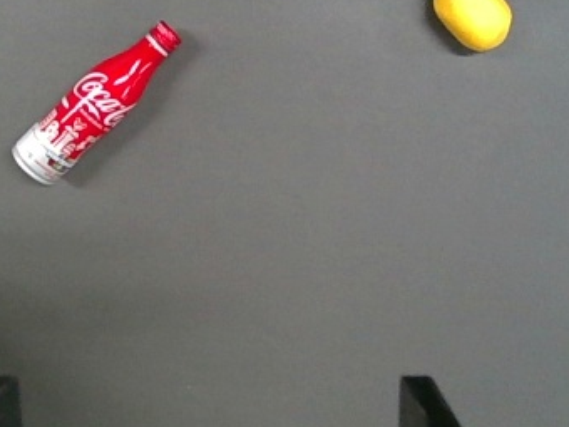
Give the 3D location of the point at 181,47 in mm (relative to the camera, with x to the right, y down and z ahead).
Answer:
(-100, -160, 610)

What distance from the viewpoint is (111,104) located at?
0.568 m

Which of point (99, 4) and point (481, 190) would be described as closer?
point (99, 4)

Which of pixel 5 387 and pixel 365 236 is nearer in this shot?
pixel 5 387

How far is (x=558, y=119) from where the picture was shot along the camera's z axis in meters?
0.651

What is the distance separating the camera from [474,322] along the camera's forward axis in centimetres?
69.7

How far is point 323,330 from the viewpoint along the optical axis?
0.689 meters

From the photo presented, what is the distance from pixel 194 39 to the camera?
60.9 centimetres

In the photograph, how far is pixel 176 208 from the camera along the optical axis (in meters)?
0.647

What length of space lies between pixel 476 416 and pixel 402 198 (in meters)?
0.257

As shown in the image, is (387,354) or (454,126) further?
(387,354)

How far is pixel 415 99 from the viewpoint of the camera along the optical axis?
637 mm

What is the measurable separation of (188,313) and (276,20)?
31.1cm

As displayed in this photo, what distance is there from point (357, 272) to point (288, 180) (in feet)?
0.394

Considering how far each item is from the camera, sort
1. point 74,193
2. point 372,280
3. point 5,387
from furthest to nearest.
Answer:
1. point 372,280
2. point 74,193
3. point 5,387

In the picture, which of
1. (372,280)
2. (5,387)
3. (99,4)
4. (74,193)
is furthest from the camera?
(372,280)

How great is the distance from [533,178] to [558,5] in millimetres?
170

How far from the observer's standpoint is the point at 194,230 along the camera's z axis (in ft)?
2.145

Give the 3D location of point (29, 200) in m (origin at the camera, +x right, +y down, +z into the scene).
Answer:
(-0.258, -0.013, 0.635)

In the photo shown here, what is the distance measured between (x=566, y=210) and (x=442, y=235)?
0.421 ft

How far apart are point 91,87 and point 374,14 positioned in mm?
276

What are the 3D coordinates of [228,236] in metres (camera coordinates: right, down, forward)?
(-0.058, 0.023, 0.658)

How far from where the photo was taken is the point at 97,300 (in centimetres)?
66.5
